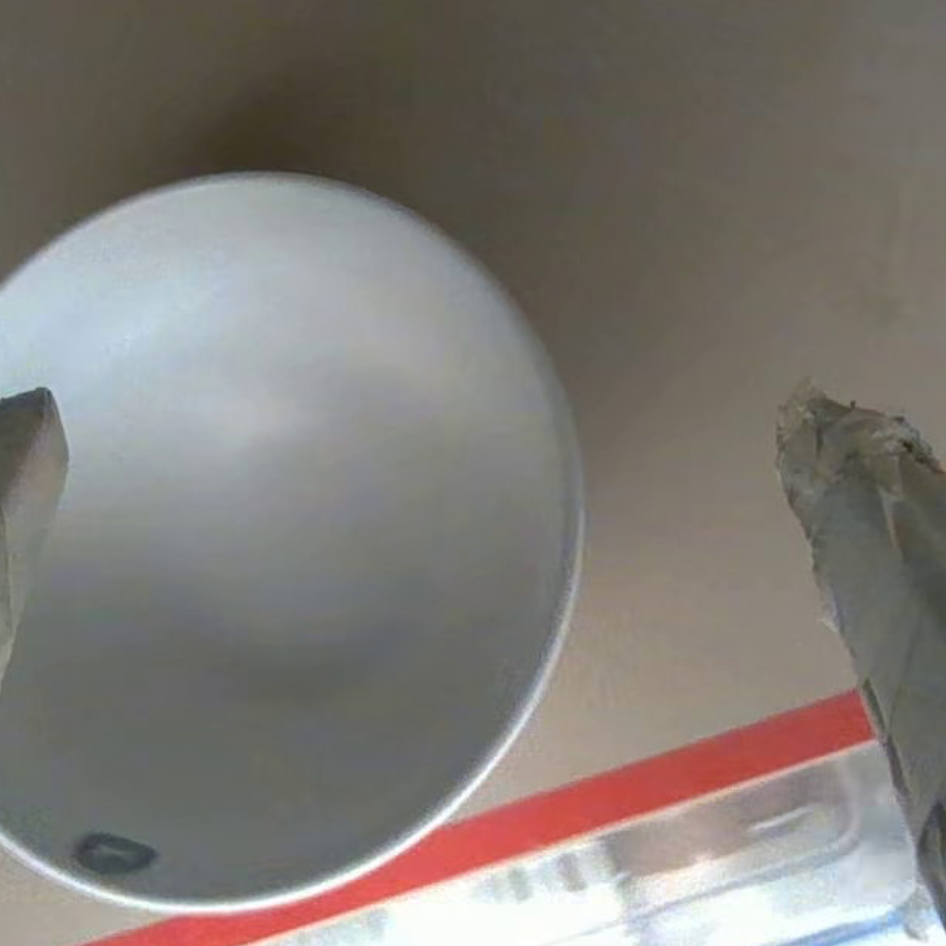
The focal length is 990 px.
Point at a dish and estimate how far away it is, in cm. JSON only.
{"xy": [269, 536], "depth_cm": 19.7}
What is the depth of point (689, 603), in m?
0.188
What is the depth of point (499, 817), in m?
0.189
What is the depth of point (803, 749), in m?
0.177
